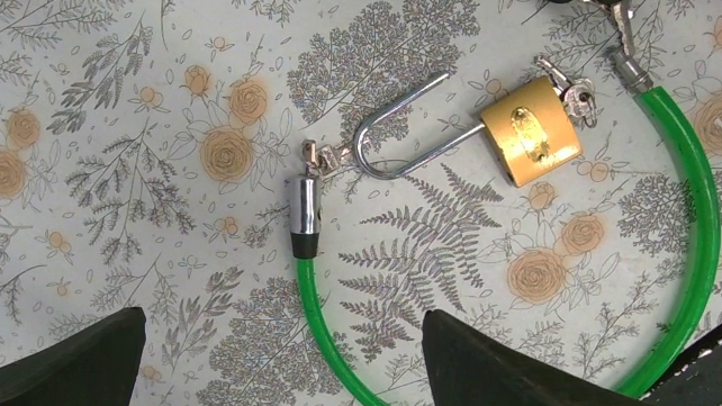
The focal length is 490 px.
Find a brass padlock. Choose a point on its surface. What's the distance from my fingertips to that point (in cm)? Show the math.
Where the fingertips would meet: pixel (283, 315), depth: about 14.9 cm
Brass padlock: pixel (528, 123), depth: about 30.4 cm
Ahead = object depth - fingertip depth = 30.4 - 14.9 = 15.5 cm
Right of the fingertips: about 15.3 cm
Down from the fingertips: about -10.2 cm
Total distance = sqrt(ahead^2 + right^2 + down^2) = sqrt(15.5^2 + 15.3^2 + (-10.2)^2) = 24.0 cm
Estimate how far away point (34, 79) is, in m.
0.356
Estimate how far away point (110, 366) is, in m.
0.122
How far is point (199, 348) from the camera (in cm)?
39.2
